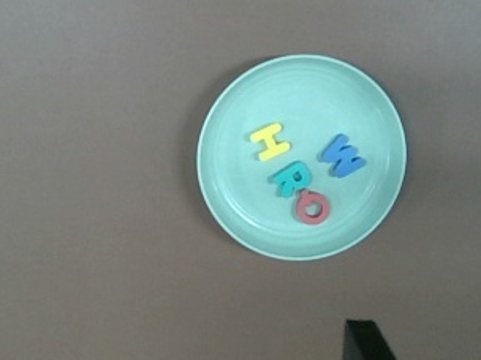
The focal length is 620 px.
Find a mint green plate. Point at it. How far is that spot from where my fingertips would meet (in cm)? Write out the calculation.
Where the fingertips would meet: pixel (164, 350), depth ≈ 16.4 cm
Mint green plate: pixel (315, 95), depth ≈ 59.6 cm
Ahead = object depth − fingertip depth = 59.6 − 16.4 = 43.2 cm
Right of the fingertips ≈ 12.0 cm
Down from the fingertips ≈ -8.5 cm
Total distance = √(ahead² + right² + down²) = √(43.2² + 12.0² + (-8.5)²) = 45.6 cm
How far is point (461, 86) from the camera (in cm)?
60.2
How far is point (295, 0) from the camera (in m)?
0.586
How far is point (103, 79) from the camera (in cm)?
59.2
